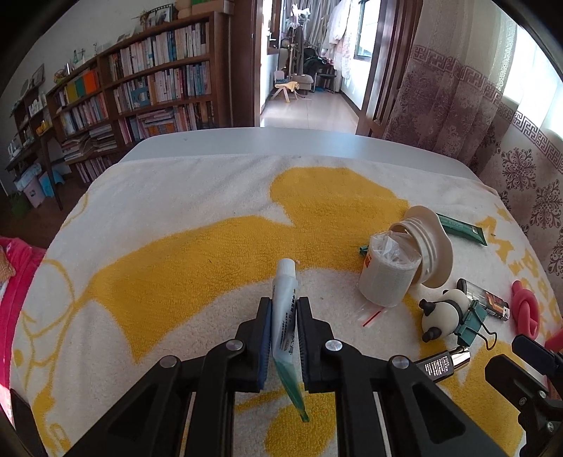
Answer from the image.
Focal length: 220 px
Operator: Which is at a greater distance from the camera, the surface at (409, 136) or the surface at (310, 79)?
(1) the surface at (310, 79)
(2) the surface at (409, 136)
Robot: (1)
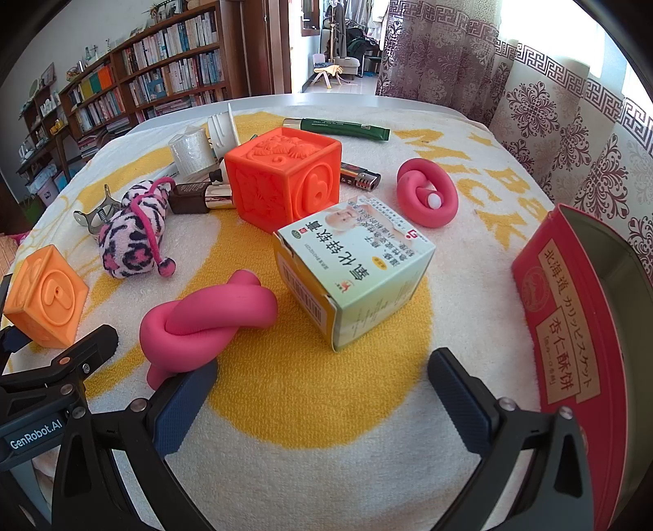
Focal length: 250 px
Operator: Which is at a greater distance from the camera, the surface at (410, 181) or the surface at (258, 199)?
(1) the surface at (410, 181)
(2) the surface at (258, 199)
Robot: (1)
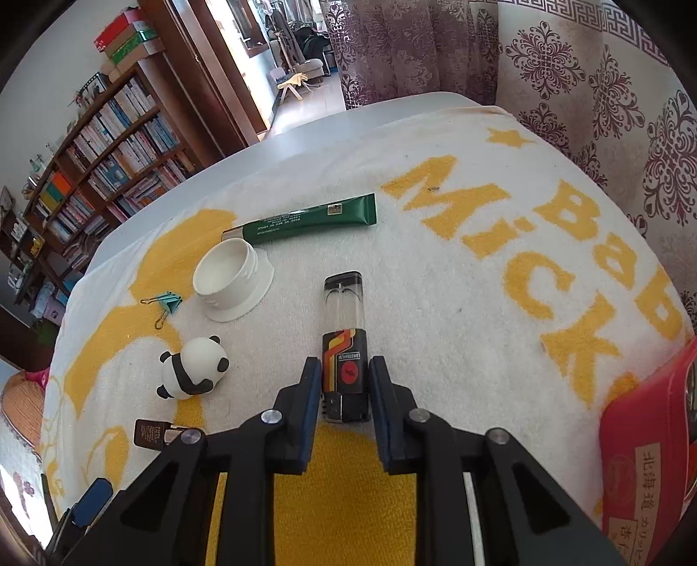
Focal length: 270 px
Operator: Which is at a greater distance from the camera, the surface at (468, 465) or the surface at (464, 282)?
(1) the surface at (468, 465)
(2) the surface at (464, 282)
Robot: (2)
